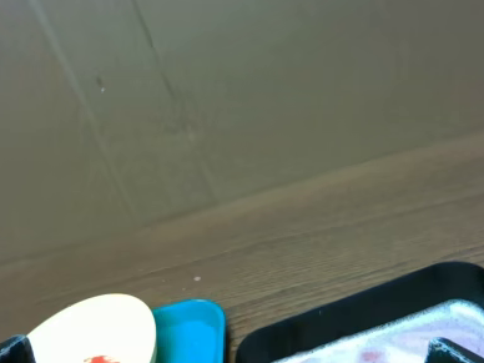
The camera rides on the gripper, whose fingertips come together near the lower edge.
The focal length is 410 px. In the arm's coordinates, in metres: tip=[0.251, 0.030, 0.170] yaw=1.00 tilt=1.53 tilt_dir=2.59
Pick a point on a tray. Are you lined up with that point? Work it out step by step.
Tray: at (448, 281)
Going straight down, the gripper lands: below the image
Offset right in the image ~ 0.113 m
Offset up in the image ~ 0.174 m
Image right, in the arm's axes = (cos(yaw), sin(yaw)) = (cos(1.00), sin(1.00)) = (0.540, 0.841)
Image up, in the arm's axes = (-sin(yaw), cos(yaw)) = (-0.841, 0.540)
Move = offset right * image right + offset up * image up = 0.113 * (0.540, 0.841) + 0.174 * (-0.841, 0.540) = (-0.085, 0.189) m
New position = tip + move = (0.251, 0.030) + (-0.085, 0.189) = (0.166, 0.219) m
Distance to move = sqrt((-0.085)**2 + 0.189**2) = 0.207 m
Lined up (within 0.02 m)? 0.207 >= 0.02, so no
